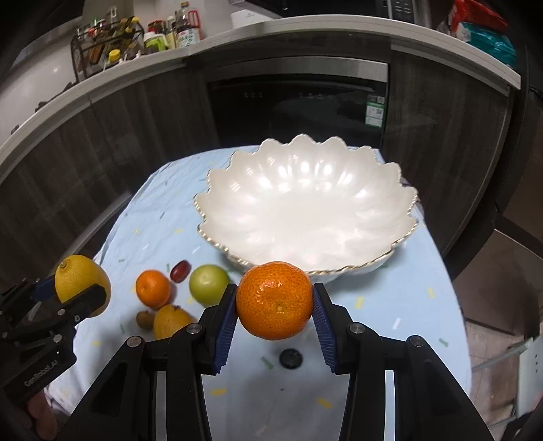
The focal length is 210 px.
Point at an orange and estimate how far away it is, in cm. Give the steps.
Position in the image: (274, 294)
Opposite edges: (235, 302), (312, 299)
Size in pixels = √((312 - 235)² + (302 - 299)²) = 77 px
Actual size ≈ 3.9 cm
Depth = focal length × actual size / size in pixels = 210 × 3.9 / 77 = 10.6 cm
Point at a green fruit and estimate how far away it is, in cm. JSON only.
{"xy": [208, 281], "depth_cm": 19.8}
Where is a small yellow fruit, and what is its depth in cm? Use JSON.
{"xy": [170, 319], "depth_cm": 17.3}
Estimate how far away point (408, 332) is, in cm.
16.7
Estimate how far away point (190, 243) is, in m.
0.288
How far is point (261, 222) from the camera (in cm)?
29.2
